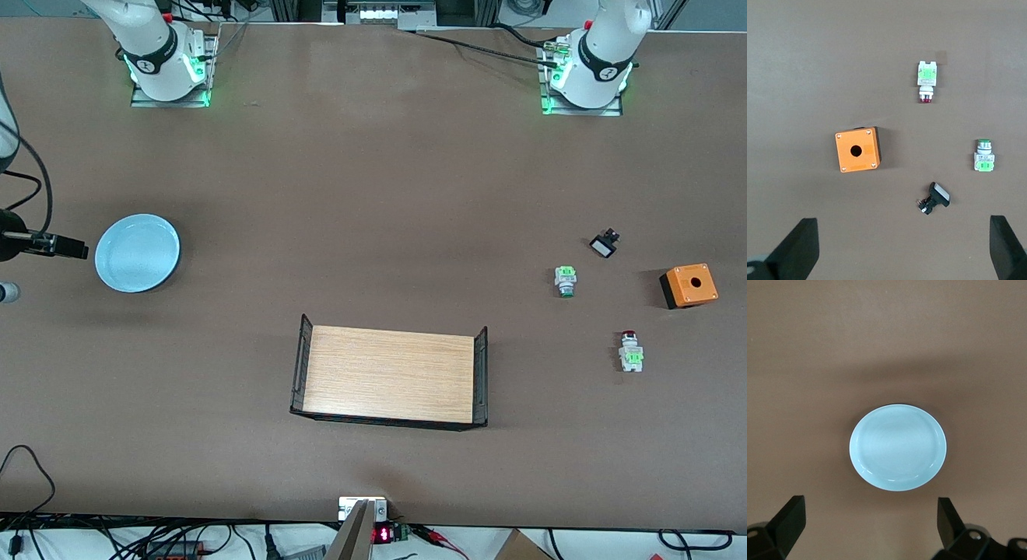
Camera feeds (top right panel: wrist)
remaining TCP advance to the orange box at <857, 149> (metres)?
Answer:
Looks like 0.40 metres.
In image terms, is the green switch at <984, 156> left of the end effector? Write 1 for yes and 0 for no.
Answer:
0
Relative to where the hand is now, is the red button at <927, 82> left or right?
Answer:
Right for the red button at <927, 82>.
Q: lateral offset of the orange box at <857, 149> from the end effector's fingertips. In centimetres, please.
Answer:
About 12 centimetres to the left, I think.
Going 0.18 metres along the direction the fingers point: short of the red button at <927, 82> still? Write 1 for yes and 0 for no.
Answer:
1
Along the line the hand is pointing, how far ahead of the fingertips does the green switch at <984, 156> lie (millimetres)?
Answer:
Something like 421 millimetres.
